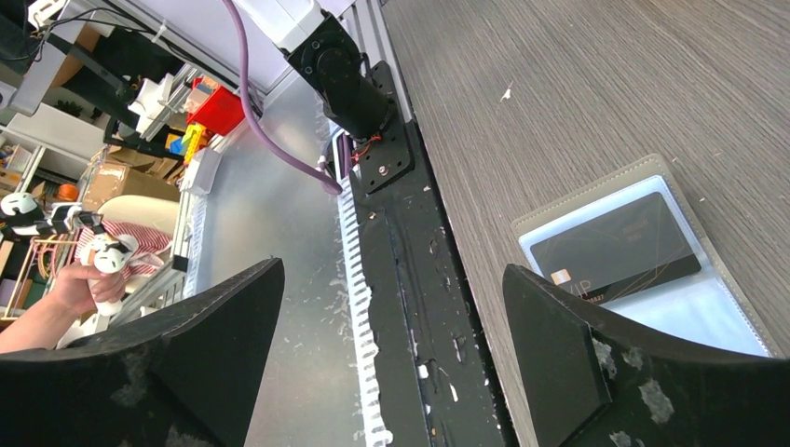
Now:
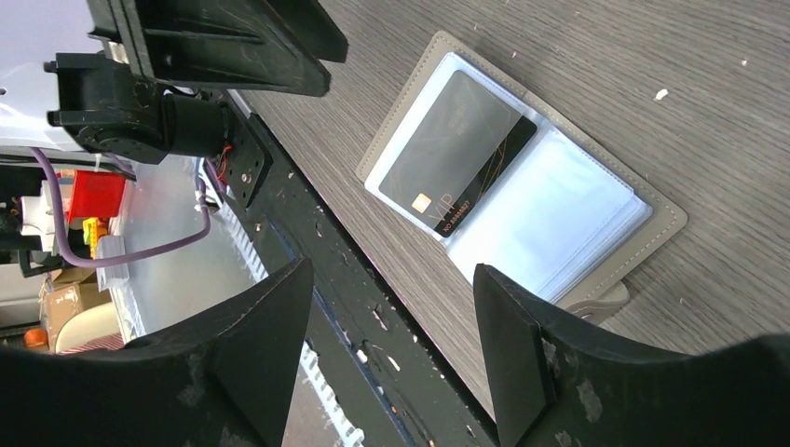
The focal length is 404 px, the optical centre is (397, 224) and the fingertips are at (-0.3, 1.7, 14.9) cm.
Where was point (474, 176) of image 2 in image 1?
[621, 279]
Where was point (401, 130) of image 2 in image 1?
[578, 213]
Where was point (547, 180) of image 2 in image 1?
[693, 316]
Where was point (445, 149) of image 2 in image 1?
[609, 246]
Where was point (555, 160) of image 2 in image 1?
[707, 304]
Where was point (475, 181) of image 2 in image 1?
[619, 283]
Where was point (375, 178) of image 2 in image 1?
[532, 238]
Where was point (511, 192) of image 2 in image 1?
[651, 309]
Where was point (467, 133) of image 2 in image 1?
[635, 243]
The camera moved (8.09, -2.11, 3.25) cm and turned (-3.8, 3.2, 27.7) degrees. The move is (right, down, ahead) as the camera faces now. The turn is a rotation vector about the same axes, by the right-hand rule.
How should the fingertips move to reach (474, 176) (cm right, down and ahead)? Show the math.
In image 1: (621, 279)
Lens distortion: small
Corrected for the turn = (621, 279) rotated by (3.8, -3.2, -27.7) degrees = (587, 150)
Disparity in x = 587 − 474 = 113 px
Pixels from centre = 587 − 397 = 190 px
Depth = (focal length × move right − pixels from centre × move ahead) ÷ disparity = (404 × 8.09 − 190 × 3.25) ÷ 113 = (3268.36 − 617.5) ÷ 113 = 2650.86 ÷ 113 = 23.5 cm
Right of the camera = (x − centre x) × depth ÷ focal length = (474 − 397) × 23.5 ÷ 404 = 4.5 cm
Down from the camera = (y − centre y) × depth ÷ focal length = (176 − 224) × 23.5 ÷ 404 = -2.8 cm
From the fingertips = (right, down, depth) − fingertips = (4.5, -2.8, 23.5) − (-0.3, 1.7, 14.9) = (4.8, -4.5, 8.6) cm
If I closed now, would that point be between the fingertips? no
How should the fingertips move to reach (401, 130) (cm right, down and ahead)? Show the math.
In image 1: (578, 213)
Lens distortion: small
Corrected for the turn = (578, 213) rotated by (3.8, -3.2, -27.7) degrees = (522, 111)
Disparity in x = 522 − 401 = 121 px
Pixels from centre = 522 − 397 = 125 px
Depth = (focal length × move right − pixels from centre × move ahead) ÷ disparity = (404 × 8.09 − 125 × 3.25) ÷ 121 = (3268.36 − 406.25) ÷ 121 = 2862.11 ÷ 121 = 23.7 cm
Right of the camera = (x − centre x) × depth ÷ focal length = (401 − 397) × 23.7 ÷ 404 = 0.2 cm
Down from the camera = (y − centre y) × depth ÷ focal length = (130 − 224) × 23.7 ÷ 404 = -5.5 cm
From the fingertips = (right, down, depth) − fingertips = (0.2, -5.5, 23.7) − (-0.3, 1.7, 14.9) = (0.5, -7.2, 8.8) cm
If I closed now, would that point be between the fingertips? no
